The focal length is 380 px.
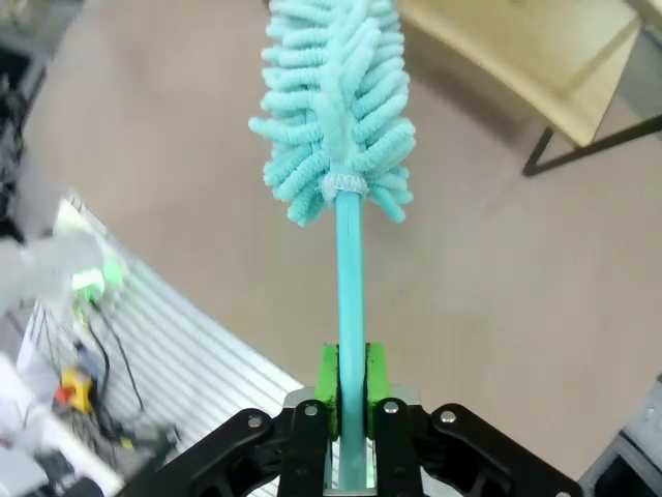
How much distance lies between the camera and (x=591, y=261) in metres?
0.379

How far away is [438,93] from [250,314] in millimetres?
375

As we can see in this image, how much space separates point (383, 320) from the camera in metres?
0.458

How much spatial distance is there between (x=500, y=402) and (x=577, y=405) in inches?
4.54

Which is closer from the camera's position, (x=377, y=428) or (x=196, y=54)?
(x=377, y=428)

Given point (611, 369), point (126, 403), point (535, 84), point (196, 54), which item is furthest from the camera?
point (126, 403)

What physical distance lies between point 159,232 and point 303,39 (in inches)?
18.57

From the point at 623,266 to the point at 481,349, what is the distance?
0.216 meters

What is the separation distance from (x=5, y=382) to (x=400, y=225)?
1022 millimetres

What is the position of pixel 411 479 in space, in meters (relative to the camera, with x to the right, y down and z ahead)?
(0.021, 0.050, 0.075)

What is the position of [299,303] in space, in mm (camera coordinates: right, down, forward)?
(-28, 57, 487)

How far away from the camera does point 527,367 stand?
41.2cm

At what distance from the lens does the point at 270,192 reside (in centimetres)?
48.4

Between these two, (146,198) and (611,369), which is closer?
(611,369)

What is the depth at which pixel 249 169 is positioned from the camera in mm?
488

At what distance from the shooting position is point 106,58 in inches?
21.45

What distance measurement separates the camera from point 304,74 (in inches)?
5.18

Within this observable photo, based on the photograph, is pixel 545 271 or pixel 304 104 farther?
pixel 545 271

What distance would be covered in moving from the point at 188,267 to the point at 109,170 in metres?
0.233

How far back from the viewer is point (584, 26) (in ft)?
0.754

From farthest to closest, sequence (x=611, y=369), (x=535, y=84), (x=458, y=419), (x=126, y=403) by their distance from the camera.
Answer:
(x=126, y=403)
(x=611, y=369)
(x=535, y=84)
(x=458, y=419)

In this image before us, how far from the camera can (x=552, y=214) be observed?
1.276 ft

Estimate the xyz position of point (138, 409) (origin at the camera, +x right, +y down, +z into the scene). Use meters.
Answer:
(-0.409, 0.335, 0.732)
